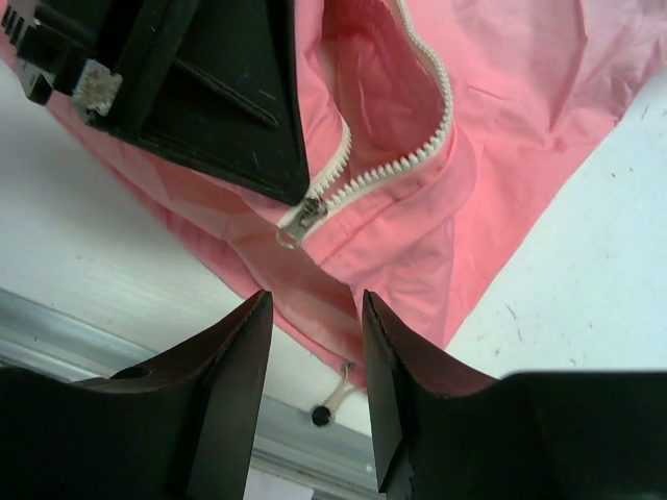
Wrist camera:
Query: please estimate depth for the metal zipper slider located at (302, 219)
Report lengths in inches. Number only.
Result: 6.7
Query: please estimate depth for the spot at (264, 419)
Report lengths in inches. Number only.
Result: 11.7
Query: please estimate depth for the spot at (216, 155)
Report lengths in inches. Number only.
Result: 5.2
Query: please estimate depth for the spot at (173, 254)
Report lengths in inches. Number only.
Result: 10.8
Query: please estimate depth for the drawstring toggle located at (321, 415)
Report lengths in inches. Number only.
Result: 12.1
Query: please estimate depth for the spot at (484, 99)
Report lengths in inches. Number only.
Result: 12.3
